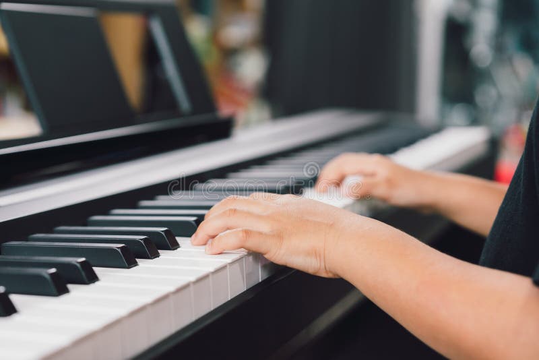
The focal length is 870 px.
Query: please estimate depth for the white piano key seen at (173, 280)
Result: 49.6cm
Query: Say how far the white piano key seen at (173, 280) is from the black piano key seen at (128, 241).
Result: 5.9cm
